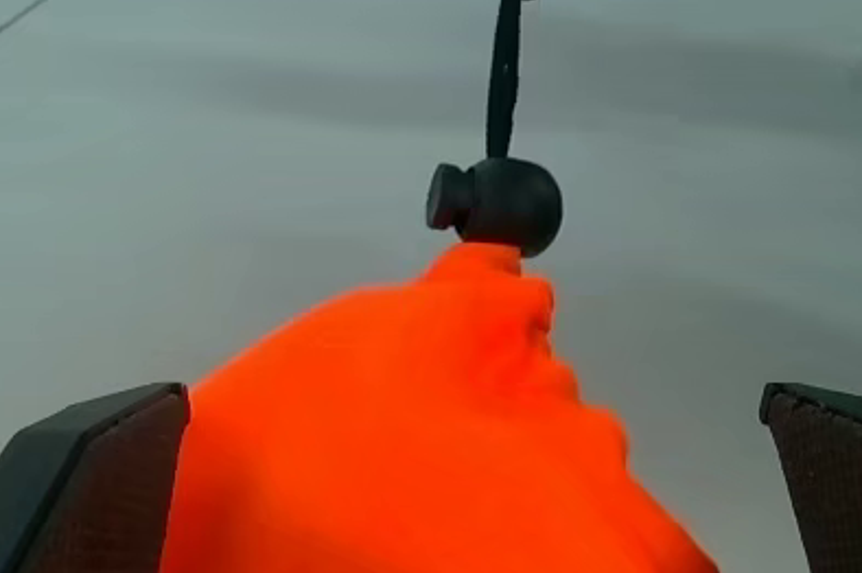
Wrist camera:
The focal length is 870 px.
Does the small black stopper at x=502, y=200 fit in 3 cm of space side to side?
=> yes
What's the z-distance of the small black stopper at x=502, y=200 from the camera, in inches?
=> Roughly 5.5 in from the viewpoint.
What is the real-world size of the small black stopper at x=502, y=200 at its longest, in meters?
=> About 0.022 m, I think.
